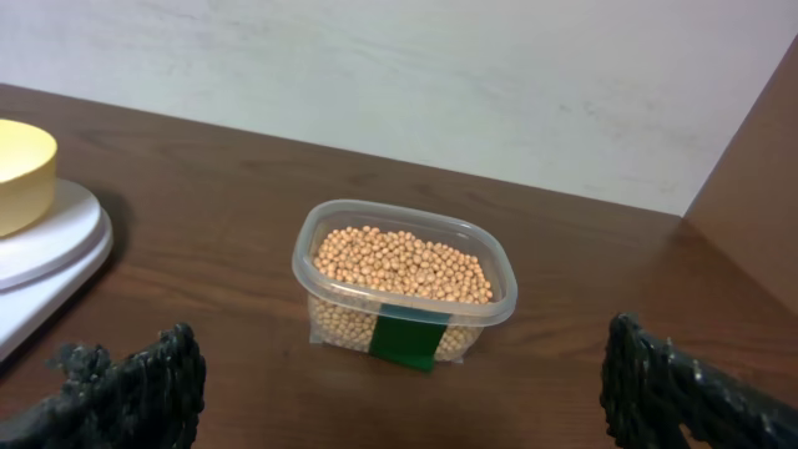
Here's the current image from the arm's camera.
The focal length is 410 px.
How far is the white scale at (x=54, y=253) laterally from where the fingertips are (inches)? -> 9.2 to the left
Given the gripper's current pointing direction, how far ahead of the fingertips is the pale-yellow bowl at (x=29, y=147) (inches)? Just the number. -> 8.8
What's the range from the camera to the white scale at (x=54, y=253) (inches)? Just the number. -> 10.7
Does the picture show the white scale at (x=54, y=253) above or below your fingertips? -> above
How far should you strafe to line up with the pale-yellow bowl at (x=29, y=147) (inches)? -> 10.9 to the left
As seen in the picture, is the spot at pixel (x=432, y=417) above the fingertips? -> no
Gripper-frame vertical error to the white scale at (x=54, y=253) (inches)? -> 2.4 down
